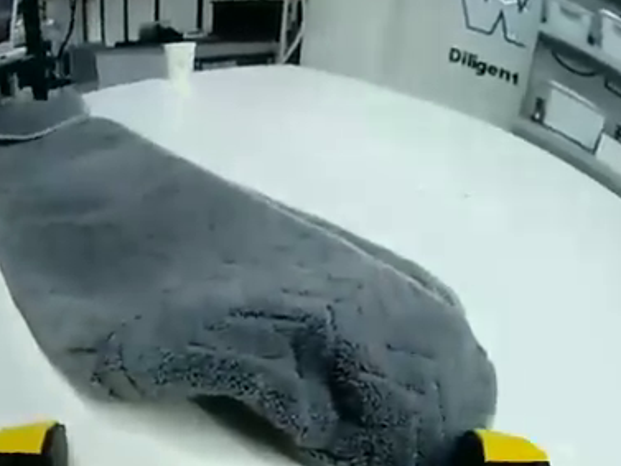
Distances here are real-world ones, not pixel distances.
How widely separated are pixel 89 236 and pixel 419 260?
0.676ft

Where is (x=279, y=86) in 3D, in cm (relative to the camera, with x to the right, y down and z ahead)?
(-5.4, -30.1, 67.0)

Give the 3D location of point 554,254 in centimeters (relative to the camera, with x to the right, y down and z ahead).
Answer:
(23.0, 1.2, 26.9)

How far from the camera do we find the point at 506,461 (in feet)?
0.23

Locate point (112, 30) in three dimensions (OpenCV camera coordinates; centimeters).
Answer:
(-307.9, -355.6, 445.5)

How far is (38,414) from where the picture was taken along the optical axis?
9.2 cm

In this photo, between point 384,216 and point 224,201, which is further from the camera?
point 384,216

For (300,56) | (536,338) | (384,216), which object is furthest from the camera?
(300,56)

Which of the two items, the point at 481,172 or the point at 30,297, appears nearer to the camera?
the point at 30,297

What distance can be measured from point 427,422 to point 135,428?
104mm

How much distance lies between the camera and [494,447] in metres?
0.08

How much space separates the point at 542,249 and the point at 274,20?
3.29 metres

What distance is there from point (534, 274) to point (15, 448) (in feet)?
1.04

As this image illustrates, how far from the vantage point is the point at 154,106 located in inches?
18.62

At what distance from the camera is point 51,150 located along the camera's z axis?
0.910 ft

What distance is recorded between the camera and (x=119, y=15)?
423.9 centimetres

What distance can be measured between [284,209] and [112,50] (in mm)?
2696

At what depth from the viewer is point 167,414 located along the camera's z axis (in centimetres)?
10.9

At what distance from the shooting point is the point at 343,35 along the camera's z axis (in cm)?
231.0

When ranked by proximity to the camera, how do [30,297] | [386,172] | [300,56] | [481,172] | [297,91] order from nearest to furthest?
1. [30,297]
2. [386,172]
3. [481,172]
4. [297,91]
5. [300,56]

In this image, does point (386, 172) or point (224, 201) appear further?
point (386, 172)

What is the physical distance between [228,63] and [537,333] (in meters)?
2.57

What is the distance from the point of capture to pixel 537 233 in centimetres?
29.8
